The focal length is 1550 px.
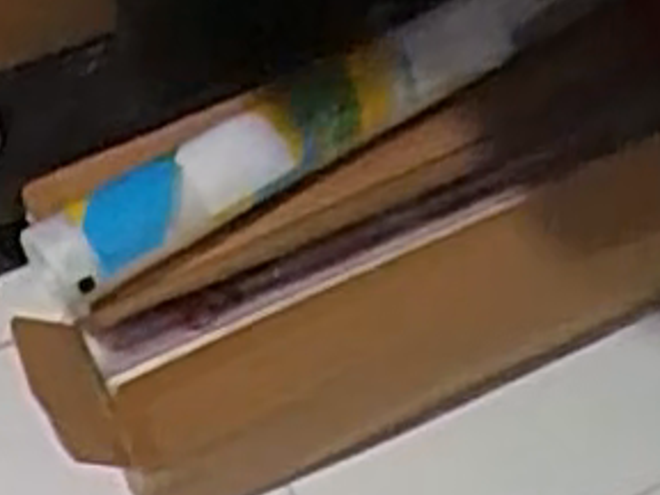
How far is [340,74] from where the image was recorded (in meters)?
1.34

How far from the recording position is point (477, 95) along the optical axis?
4.509 feet

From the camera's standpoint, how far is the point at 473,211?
132.3 centimetres

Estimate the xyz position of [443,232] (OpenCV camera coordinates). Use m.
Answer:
(0.094, -0.012, 1.289)

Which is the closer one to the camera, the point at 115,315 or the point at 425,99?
the point at 115,315

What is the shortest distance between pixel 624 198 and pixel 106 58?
482 mm

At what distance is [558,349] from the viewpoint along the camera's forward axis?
1.39 metres

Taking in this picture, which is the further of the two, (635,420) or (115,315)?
(635,420)

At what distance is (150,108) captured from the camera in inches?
57.02

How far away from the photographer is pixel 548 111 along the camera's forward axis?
4.565 ft

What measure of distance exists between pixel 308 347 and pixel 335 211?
0.12 metres

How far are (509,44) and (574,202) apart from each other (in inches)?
7.64

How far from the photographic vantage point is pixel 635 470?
4.431 ft

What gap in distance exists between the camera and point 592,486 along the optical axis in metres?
1.34

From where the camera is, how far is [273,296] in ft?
4.14

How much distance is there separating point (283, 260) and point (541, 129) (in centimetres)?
27.4

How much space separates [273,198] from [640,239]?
30.5cm

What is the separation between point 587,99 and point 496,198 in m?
0.14

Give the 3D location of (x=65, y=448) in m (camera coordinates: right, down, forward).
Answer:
(-0.202, 0.153, 1.179)

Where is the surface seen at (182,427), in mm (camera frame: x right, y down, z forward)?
(-118, 144, 1236)
